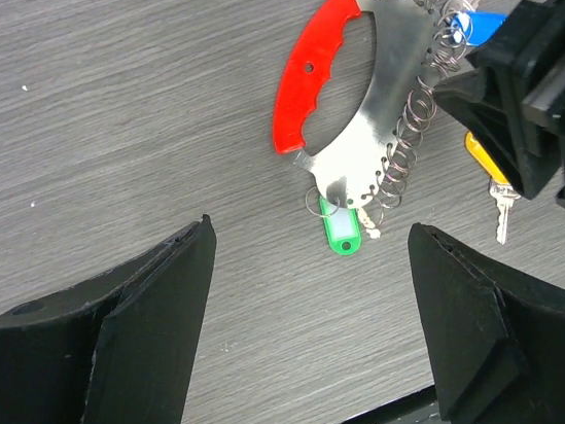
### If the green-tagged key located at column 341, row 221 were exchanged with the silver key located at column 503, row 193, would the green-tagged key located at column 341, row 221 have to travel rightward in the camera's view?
Yes

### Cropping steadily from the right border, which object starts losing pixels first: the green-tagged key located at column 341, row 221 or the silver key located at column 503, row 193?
The silver key

